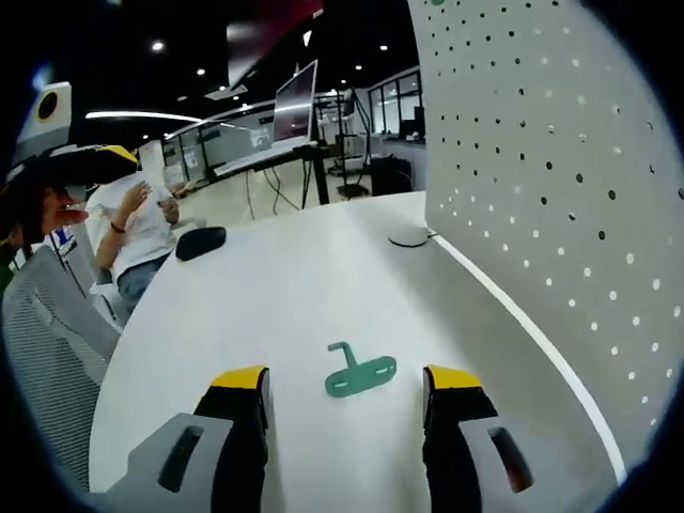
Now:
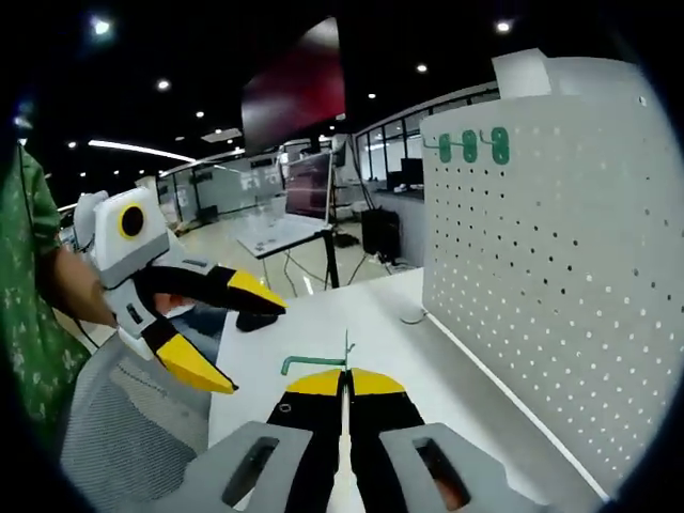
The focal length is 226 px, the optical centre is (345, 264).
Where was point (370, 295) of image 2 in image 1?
[353, 216]
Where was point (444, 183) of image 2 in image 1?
[440, 29]
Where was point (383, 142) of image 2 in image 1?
[397, 97]
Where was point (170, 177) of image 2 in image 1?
[176, 139]
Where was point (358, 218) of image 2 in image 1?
[369, 170]
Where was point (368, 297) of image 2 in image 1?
[350, 218]
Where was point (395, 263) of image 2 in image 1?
hidden
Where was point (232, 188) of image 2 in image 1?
[241, 145]
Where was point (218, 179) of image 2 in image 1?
[226, 136]
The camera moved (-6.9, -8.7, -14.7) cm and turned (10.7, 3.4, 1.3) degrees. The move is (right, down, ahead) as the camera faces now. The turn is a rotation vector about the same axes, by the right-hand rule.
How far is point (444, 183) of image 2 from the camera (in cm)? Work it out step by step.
Same point in image 1: (440, 29)
Lens distortion: too large to triangulate
Depth ~ 30.6 cm
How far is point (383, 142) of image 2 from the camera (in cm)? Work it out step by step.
Same point in image 1: (397, 97)
Lens distortion: too large to triangulate
Depth ~ 484.8 cm
